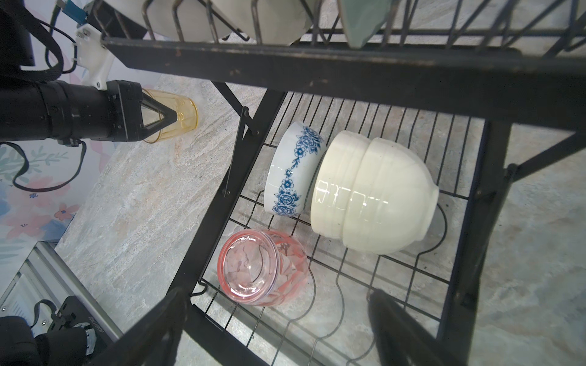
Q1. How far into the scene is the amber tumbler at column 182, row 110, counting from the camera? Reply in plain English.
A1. 36.7cm.

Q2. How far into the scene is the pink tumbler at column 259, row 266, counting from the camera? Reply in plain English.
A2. 18.9cm.

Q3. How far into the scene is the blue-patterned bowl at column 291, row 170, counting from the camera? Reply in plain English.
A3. 20.7cm.

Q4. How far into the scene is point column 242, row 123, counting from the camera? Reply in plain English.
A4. 27.0cm.

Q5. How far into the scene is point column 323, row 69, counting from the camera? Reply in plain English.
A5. 6.8cm.

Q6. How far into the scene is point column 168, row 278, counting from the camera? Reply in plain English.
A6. 34.5cm.

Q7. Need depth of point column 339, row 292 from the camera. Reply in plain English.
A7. 25.7cm.

